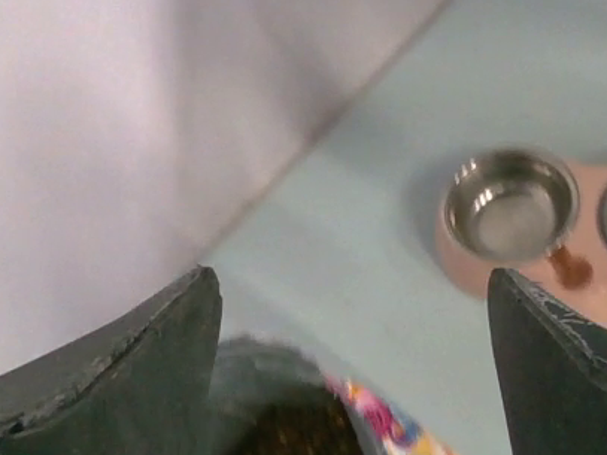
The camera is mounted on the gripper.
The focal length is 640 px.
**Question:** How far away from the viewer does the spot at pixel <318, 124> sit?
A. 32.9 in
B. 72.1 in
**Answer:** A

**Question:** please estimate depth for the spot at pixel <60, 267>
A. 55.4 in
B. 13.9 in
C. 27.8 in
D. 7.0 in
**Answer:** C

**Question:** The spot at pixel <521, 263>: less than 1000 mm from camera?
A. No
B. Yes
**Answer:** B

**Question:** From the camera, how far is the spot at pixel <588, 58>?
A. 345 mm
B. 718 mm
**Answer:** B

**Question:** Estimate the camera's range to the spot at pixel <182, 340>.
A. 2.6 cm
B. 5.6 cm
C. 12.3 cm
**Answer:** C

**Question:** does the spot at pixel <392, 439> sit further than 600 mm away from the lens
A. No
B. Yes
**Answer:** A

